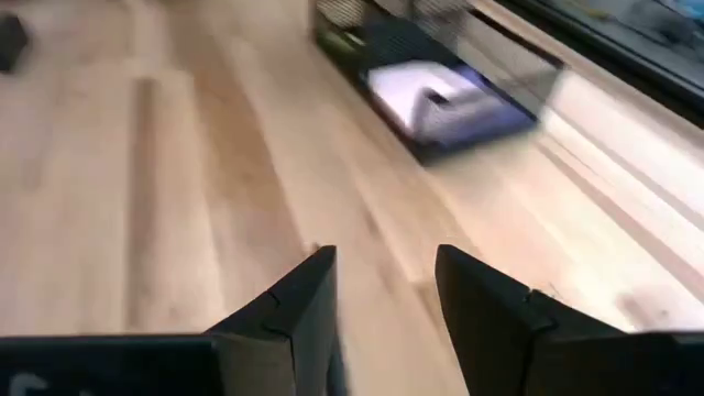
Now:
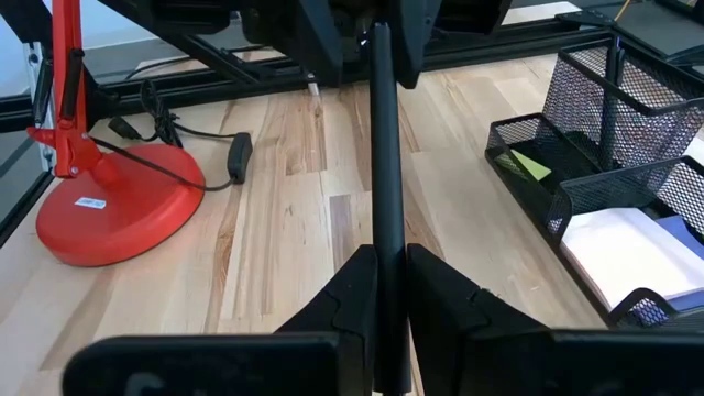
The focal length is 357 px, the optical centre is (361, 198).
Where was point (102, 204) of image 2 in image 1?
out of view
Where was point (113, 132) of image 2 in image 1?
out of view
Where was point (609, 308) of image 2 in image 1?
[405, 131]
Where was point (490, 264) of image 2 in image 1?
[304, 118]
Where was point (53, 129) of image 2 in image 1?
out of view
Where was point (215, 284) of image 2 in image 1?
out of view
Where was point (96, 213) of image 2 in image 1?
out of view
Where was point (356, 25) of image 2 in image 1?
moved
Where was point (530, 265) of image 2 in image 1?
[343, 115]
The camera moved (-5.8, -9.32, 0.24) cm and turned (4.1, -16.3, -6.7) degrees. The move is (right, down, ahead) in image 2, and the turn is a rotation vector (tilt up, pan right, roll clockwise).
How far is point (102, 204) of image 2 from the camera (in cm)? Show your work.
Match in image 1: out of view, so can't triangulate
Estimated depth ≈ 32.1 cm
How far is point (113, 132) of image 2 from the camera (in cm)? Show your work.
Match in image 1: out of view, so can't triangulate
Estimated depth ≈ 45.7 cm
